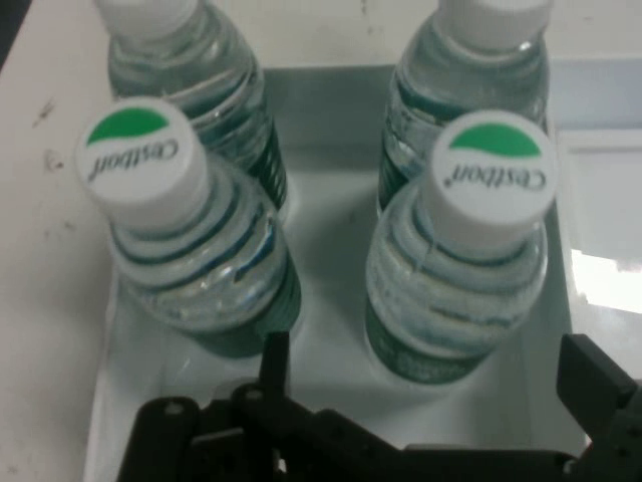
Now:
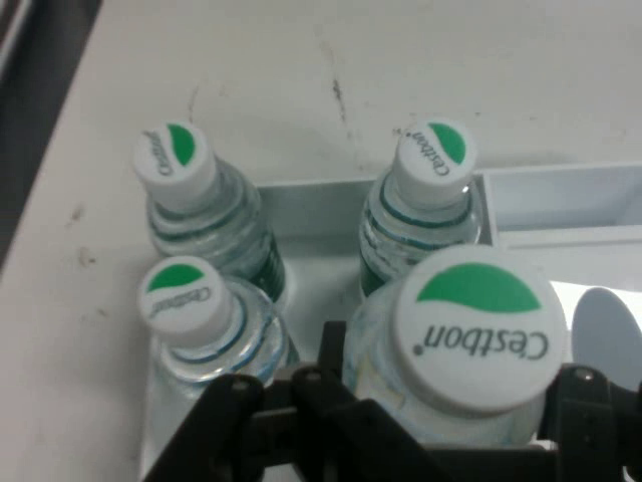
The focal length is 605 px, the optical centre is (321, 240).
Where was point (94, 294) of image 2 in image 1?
[61, 204]
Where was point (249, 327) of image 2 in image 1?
[233, 217]
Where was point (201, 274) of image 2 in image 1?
[166, 123]
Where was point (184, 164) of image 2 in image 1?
out of view
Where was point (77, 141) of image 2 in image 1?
[49, 28]
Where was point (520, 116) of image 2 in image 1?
[575, 15]
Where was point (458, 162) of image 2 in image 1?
out of view
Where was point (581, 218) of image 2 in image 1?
out of view
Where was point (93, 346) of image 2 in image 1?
[58, 264]
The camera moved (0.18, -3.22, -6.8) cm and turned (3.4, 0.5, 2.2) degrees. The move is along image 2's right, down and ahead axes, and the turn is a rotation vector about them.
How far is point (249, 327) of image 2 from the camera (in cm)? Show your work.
Match in image 1: (233, 217)
Lens distortion: small
Without the rotation = (233, 217) rotated by (-3.4, -0.5, -2.2) degrees = (228, 256)
Shift in y = 256 - 327 = -71 px
Pixels from centre = 256 - 240 = 16 px
Depth = (focal length * move down - pixels from centre * move ahead) / shift = (605 * (-3.22) - 16 * (-6.8)) / (-71) = (-1948.1 - (-108.8)) / (-71) = -1839.3 / (-71) = 25.9 cm
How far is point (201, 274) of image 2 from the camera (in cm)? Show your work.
Match in image 1: (166, 123)
Lens distortion: small
Without the rotation = (166, 123) rotated by (-3.4, -0.5, -2.2) degrees = (158, 166)
Shift in y = 166 - 274 = -108 px
Pixels from centre = 166 - 240 = -74 px
Depth = (focal length * move down - pixels from centre * move ahead) / shift = (605 * (-3.22) - (-74) * (-6.8)) / (-108) = (-1948.1 - 503.2) / (-108) = -2451.3 / (-108) = 22.7 cm
